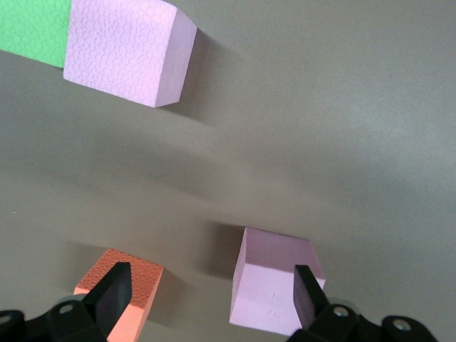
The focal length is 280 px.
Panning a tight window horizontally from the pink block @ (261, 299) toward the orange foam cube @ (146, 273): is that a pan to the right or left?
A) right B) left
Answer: B
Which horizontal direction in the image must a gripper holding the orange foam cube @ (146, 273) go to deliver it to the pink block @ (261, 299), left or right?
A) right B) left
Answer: A
